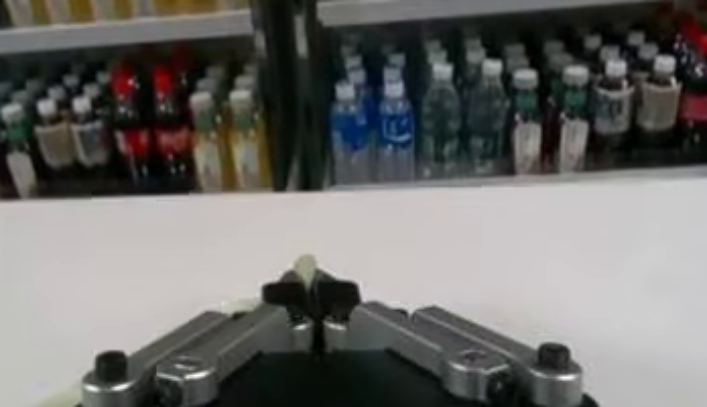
Farther one, the spot at pixel [72, 332] or the spot at pixel [295, 184]?
Answer: the spot at pixel [295, 184]
From where this photo was taken, how far away is the spot at pixel [74, 373]? Roughly is fine. Don't use digits.
Answer: thirty centimetres
From where this photo was taken, how far away is the spot at pixel [200, 106]? Roughly is fine. Don't use digits.
Answer: one hundred fifteen centimetres
Work out which of the spot at pixel [218, 245] and the spot at pixel [582, 98] is closer to the camera.
Answer: the spot at pixel [218, 245]
The spot at pixel [74, 373] and the spot at pixel [582, 98]: distance? Roughly is fine. Don't use digits.
Answer: one hundred centimetres
The spot at pixel [135, 155] is how far from the camera? Roughly is fine. Don't use digits.
Answer: one hundred nineteen centimetres
Estimate the real-world distance between the spot at pixel [218, 245] and the spot at pixel [200, 106]. Roughly is fine. Don't use digits.
Answer: eighty-two centimetres
